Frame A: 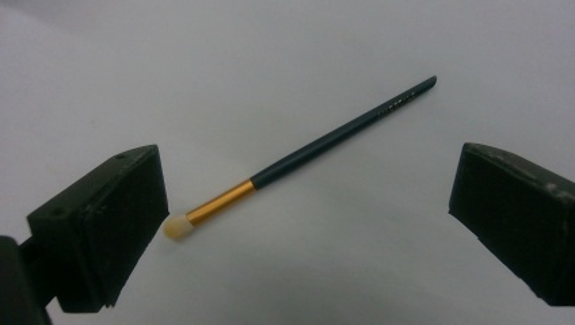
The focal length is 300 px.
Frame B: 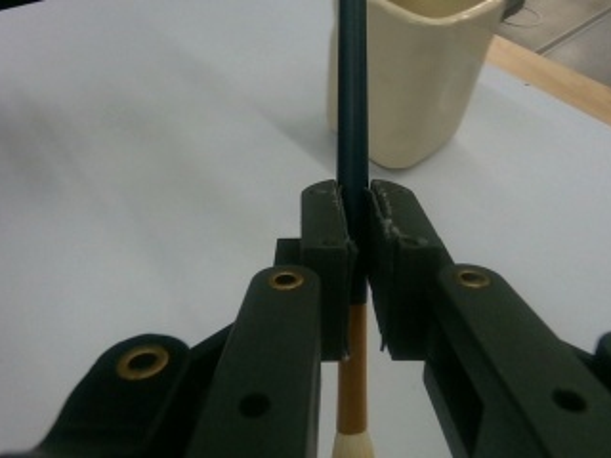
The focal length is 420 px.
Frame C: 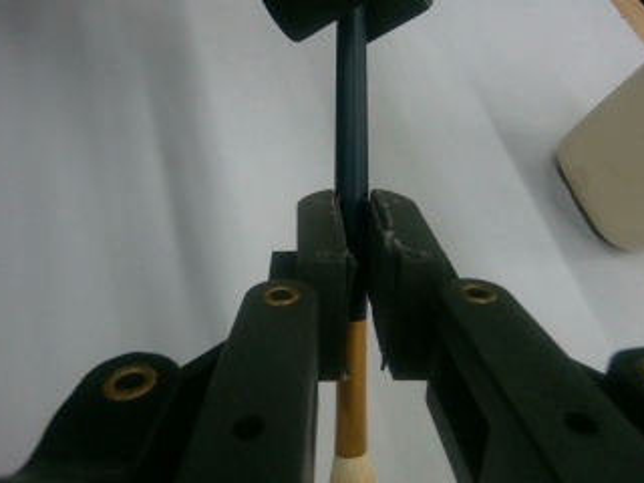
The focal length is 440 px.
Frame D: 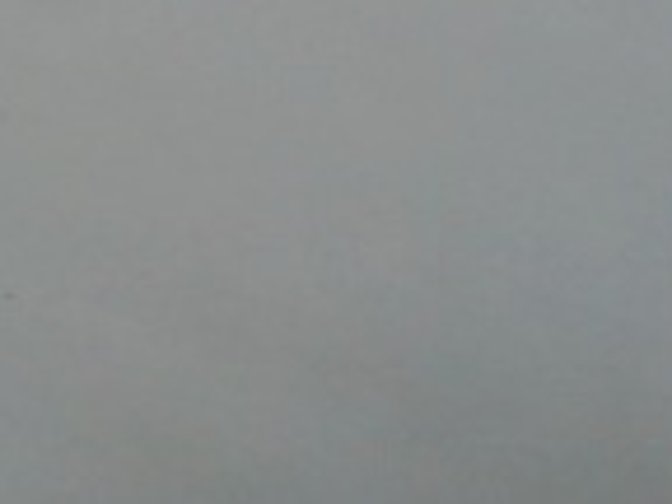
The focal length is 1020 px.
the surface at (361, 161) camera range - 22.9 centimetres
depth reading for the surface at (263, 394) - 18.2 centimetres
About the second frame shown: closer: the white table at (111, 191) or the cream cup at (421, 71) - the cream cup
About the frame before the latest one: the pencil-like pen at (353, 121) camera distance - 10.8 centimetres
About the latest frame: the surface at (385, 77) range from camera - 25.2 centimetres
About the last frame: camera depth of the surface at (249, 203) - 21.8 centimetres
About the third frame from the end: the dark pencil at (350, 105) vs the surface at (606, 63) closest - the dark pencil at (350, 105)
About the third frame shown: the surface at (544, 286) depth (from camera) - 22.7 centimetres
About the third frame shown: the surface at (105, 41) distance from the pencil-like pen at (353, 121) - 17.9 centimetres
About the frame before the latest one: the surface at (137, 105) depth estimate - 20.9 centimetres
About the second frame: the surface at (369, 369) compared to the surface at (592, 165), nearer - the surface at (369, 369)
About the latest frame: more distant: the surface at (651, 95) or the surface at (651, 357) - the surface at (651, 95)
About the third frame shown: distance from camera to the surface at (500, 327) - 6.6 centimetres
